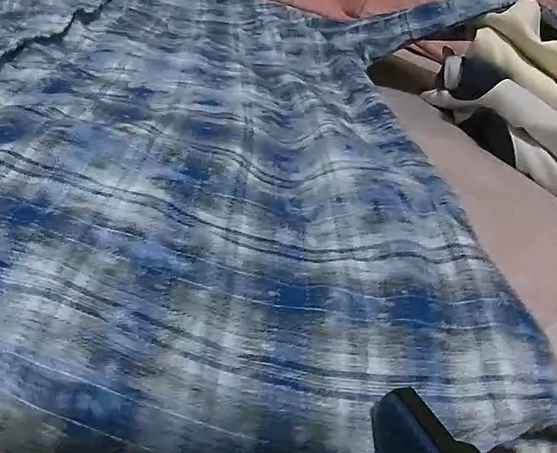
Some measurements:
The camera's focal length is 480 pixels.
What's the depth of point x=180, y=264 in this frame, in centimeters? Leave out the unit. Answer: 14.1
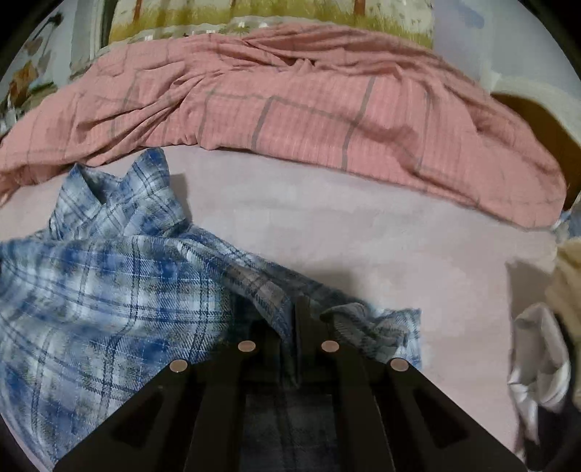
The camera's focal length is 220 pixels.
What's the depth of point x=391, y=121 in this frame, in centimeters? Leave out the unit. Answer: 23.3
